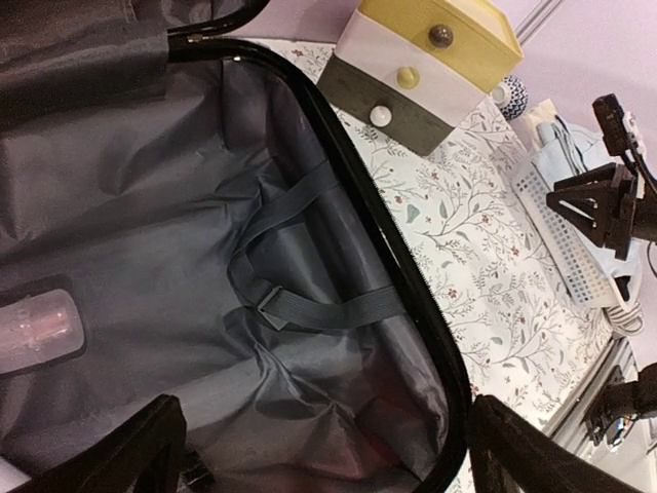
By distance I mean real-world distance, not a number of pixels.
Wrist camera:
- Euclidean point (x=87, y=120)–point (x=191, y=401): 26.2 centimetres
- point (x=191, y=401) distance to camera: 23.1 centimetres
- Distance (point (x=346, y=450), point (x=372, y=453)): 2.1 centimetres
